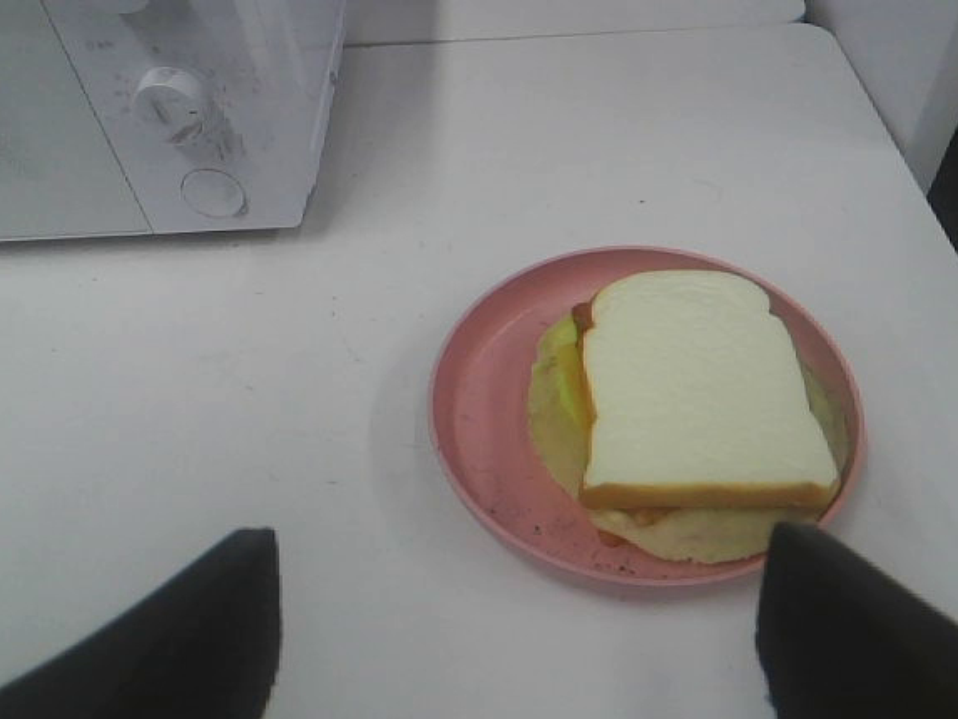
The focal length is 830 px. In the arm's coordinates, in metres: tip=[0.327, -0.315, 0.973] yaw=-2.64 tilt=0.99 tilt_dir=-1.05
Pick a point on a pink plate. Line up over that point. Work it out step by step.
Pink plate: at (479, 417)
Spot straight below the gripper: below the picture
Error right in the picture: about -0.021 m
Error up in the picture: about 0.190 m
Picture right, in the arm's axes = (cos(yaw), sin(yaw)) = (cos(-2.64), sin(-2.64)) = (-0.877, -0.481)
Picture up, in the arm's axes = (-sin(yaw), cos(yaw)) = (0.481, -0.877)
Move = error right * picture right + error up * picture up = -0.021 * (-0.877, -0.481) + 0.190 * (0.481, -0.877) = (0.110, -0.157) m
Goal = tip + move = (0.327, -0.315) + (0.110, -0.157) = (0.437, -0.472) m
Length of the move = sqrt(0.110^2 + (-0.157)^2) = 0.192 m
Lined up before moving (within 0.02 m)? 0.192 >= 0.02, so no
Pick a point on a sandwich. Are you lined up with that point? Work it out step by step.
Sandwich: at (706, 393)
Spot straight below the gripper: below the picture
Error right in the picture: about 0.087 m
Error up in the picture: about 0.170 m
Picture right, in the arm's axes = (cos(yaw), sin(yaw)) = (cos(-2.64), sin(-2.64)) = (-0.877, -0.481)
Picture up, in the arm's axes = (-sin(yaw), cos(yaw)) = (0.481, -0.877)
Move = error right * picture right + error up * picture up = 0.087 * (-0.877, -0.481) + 0.170 * (0.481, -0.877) = (0.005, -0.191) m
Goal = tip + move = (0.327, -0.315) + (0.005, -0.191) = (0.332, -0.506) m
Length of the move = sqrt(0.005^2 + (-0.191)^2) = 0.191 m
Lined up (within 0.02 m)? 0.191 >= 0.02, so no
